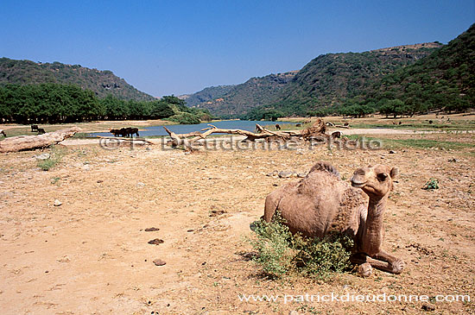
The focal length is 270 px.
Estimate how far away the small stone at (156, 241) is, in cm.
536.1
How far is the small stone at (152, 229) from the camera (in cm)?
595.7
